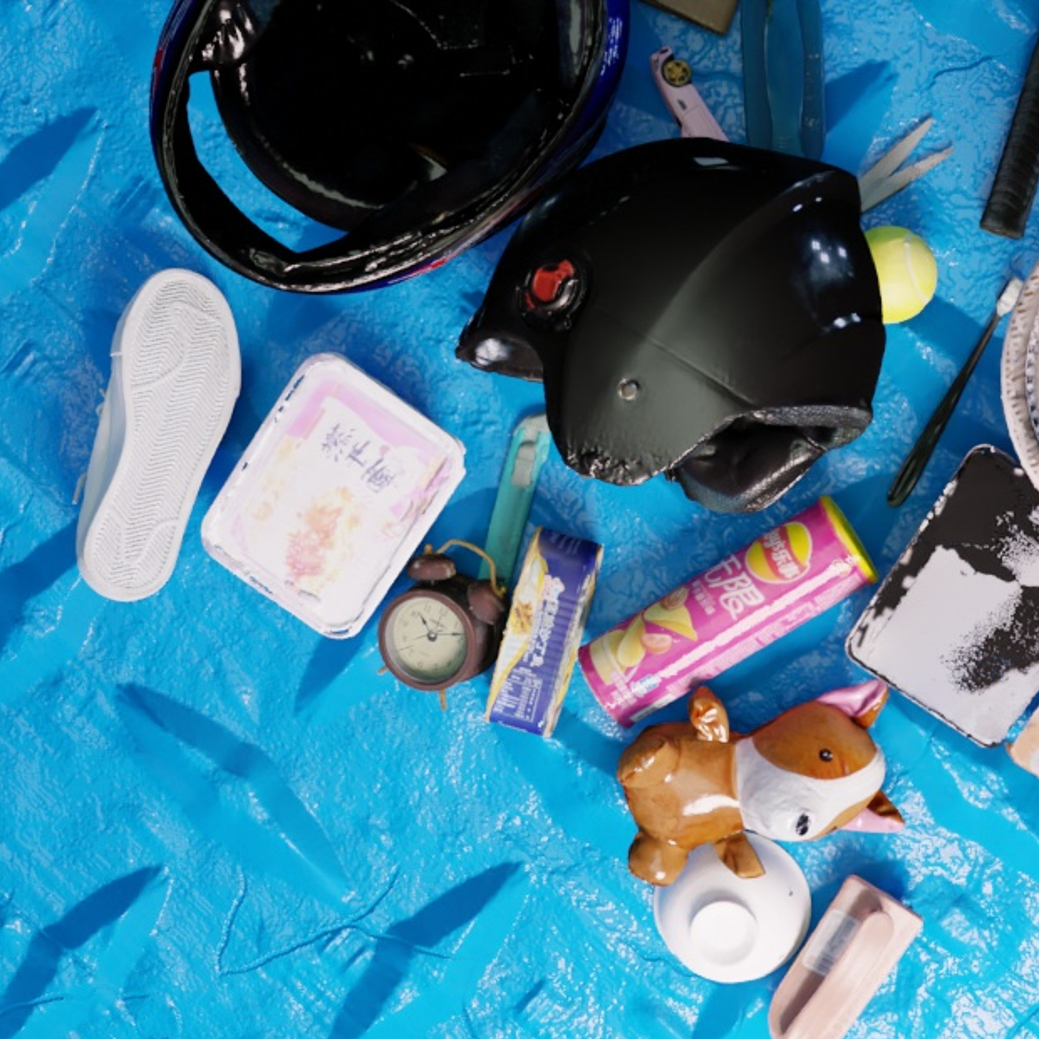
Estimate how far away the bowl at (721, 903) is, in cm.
112.1
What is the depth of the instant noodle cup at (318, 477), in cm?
110.3
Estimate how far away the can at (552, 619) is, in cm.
109.8
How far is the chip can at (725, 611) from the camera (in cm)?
108.4
